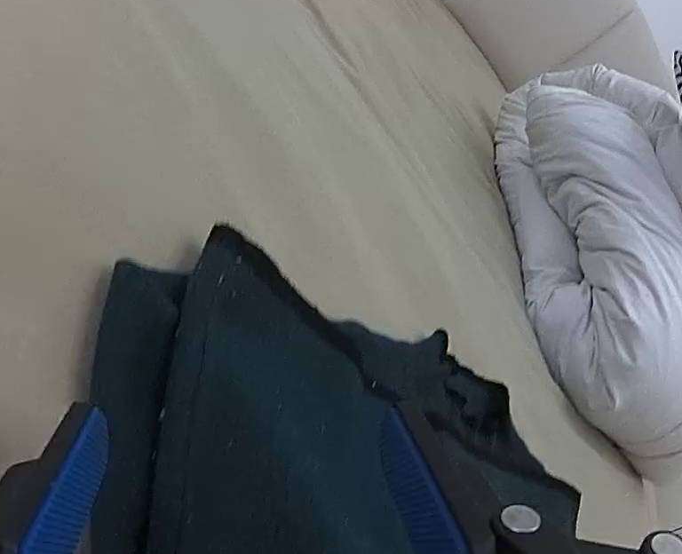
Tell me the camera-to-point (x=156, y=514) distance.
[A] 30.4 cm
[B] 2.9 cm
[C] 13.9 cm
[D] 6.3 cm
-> C
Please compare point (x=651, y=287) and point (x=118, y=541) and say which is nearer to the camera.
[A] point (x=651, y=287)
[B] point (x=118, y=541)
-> B
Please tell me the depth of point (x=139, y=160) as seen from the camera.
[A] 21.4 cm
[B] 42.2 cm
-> A
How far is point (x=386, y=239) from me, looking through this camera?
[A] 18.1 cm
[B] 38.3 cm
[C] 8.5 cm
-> B
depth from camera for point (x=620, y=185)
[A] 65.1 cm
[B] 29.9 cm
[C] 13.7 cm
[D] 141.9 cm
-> A
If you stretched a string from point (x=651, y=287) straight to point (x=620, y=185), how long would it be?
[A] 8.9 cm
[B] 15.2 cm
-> B
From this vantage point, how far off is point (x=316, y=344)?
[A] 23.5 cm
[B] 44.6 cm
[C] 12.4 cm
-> A
